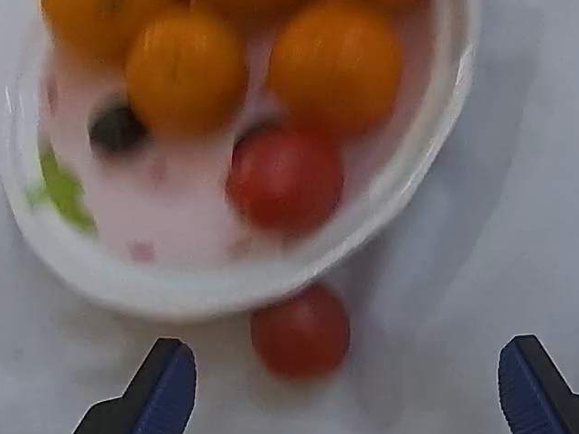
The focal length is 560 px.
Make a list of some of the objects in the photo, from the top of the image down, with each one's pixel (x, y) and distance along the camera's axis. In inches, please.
orange citrus fruit: [335, 67], 6.5 in
orange citrus fruit: [186, 72], 7.1 in
red cherry tomato: [288, 179], 6.4 in
red cherry tomato: [305, 334], 6.4 in

